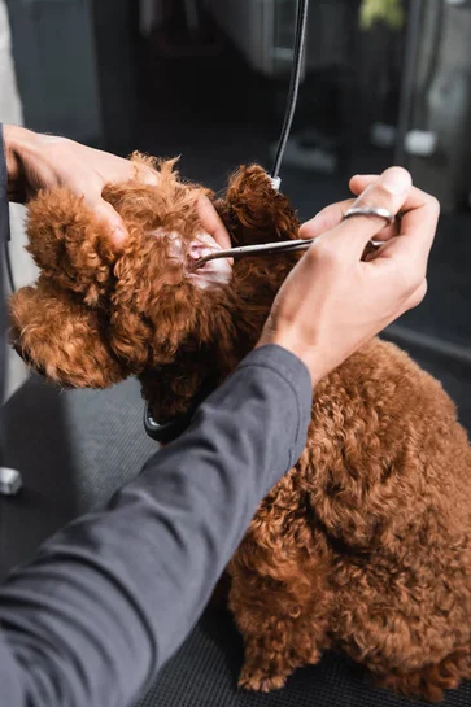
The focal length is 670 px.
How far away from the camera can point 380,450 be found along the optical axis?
2.26ft

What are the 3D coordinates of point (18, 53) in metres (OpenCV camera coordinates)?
(-0.70, -0.97, 2.17)

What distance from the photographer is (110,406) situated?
125cm

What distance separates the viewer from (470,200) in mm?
2055

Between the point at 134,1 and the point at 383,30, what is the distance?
4.59 feet

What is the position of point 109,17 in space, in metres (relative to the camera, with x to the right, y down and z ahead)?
(-0.50, -1.34, 2.66)

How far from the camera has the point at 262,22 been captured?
2431 millimetres

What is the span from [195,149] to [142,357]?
2.15 meters

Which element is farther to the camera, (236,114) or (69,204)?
(236,114)

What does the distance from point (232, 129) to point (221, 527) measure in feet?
8.46

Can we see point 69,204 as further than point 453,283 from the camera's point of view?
No

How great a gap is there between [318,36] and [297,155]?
1.32 ft

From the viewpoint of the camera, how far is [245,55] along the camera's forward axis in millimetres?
2781

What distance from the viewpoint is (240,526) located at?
437 mm

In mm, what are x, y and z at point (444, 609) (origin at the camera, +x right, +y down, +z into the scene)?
(238, 291, 757)

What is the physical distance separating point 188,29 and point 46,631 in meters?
3.22

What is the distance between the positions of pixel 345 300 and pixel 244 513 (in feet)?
0.55

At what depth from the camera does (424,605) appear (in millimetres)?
752

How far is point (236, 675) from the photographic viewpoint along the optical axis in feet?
2.73

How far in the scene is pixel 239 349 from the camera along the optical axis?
2.17ft

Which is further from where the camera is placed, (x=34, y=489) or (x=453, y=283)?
(x=453, y=283)

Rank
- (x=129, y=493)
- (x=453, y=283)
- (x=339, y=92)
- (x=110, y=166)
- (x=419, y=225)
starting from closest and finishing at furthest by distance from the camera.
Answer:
1. (x=129, y=493)
2. (x=419, y=225)
3. (x=110, y=166)
4. (x=453, y=283)
5. (x=339, y=92)

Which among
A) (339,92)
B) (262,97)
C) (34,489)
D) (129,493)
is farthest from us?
(262,97)
